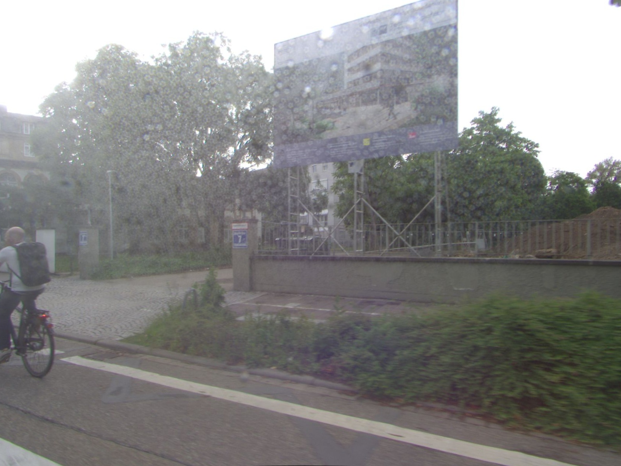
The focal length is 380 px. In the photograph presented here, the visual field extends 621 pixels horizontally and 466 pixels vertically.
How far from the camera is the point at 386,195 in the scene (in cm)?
3795

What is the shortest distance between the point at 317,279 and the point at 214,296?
10.8 ft

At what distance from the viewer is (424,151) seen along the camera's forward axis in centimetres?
916

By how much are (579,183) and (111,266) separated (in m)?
80.5

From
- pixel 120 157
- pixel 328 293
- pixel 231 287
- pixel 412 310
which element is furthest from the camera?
pixel 120 157

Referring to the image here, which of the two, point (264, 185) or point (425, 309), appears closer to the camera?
point (425, 309)

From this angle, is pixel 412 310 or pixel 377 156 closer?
pixel 412 310

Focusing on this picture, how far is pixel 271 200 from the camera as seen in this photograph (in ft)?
80.3

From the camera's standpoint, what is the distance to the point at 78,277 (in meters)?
14.4

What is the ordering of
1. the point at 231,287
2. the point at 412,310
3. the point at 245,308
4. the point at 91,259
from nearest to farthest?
the point at 412,310
the point at 245,308
the point at 231,287
the point at 91,259

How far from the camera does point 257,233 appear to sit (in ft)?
36.0

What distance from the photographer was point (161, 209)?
1044 inches

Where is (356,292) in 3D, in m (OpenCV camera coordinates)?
(1.13, 1.40, 9.29)

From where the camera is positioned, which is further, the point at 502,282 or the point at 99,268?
the point at 99,268

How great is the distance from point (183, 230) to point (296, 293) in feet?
120

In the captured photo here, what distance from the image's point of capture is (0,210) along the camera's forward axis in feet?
85.9

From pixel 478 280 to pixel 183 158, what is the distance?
56.1 feet

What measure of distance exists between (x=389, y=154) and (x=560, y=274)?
4405mm

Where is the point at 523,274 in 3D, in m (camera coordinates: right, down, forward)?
(4.23, 0.80, 7.66)

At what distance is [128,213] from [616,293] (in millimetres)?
24716

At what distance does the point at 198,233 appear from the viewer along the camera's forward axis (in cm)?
4095

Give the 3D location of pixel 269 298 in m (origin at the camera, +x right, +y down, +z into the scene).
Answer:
(-1.03, 1.60, 9.62)

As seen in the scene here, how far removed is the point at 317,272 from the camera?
979 cm
